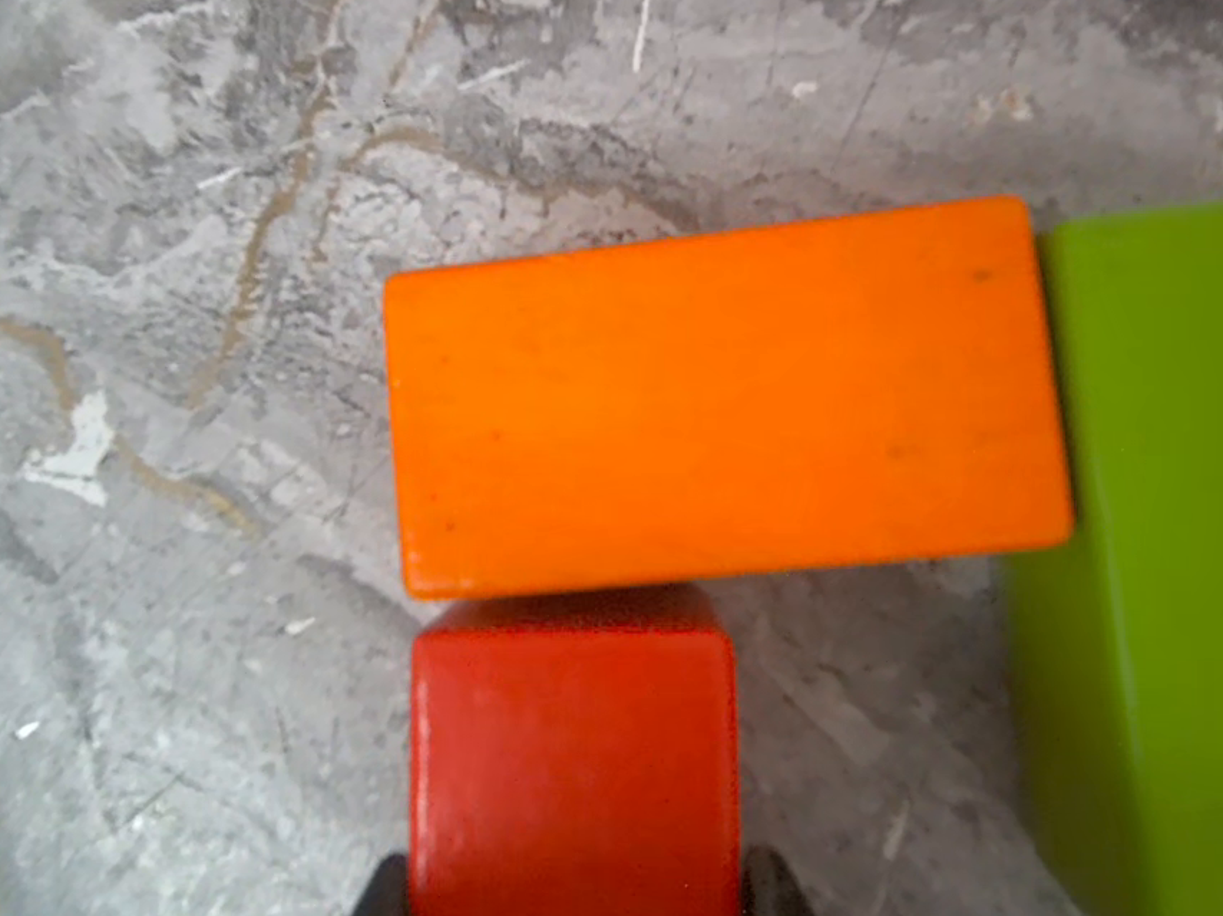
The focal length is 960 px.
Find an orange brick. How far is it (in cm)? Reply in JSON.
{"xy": [750, 400], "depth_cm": 8.7}
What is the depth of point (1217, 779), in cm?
7.9
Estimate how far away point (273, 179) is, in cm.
12.6
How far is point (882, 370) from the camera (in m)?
0.086
